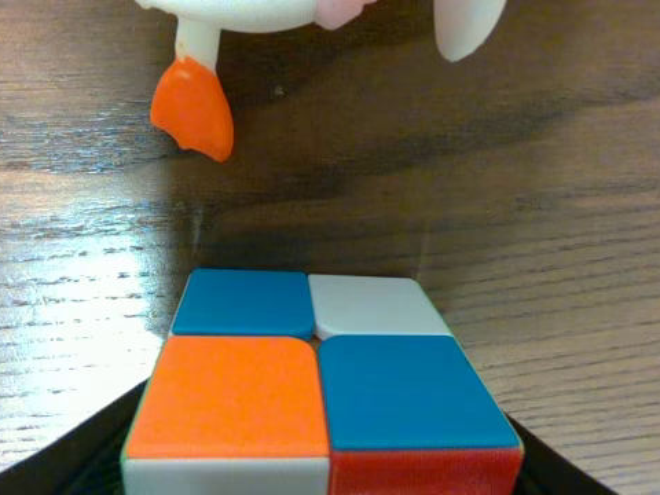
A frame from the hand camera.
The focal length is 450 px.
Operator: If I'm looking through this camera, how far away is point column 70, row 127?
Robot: 8.1 cm
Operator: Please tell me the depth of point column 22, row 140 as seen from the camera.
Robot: 8.1 cm
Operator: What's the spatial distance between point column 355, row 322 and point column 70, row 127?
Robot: 6.5 cm
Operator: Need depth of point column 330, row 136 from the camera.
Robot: 8.8 cm
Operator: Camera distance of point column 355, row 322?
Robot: 8.1 cm
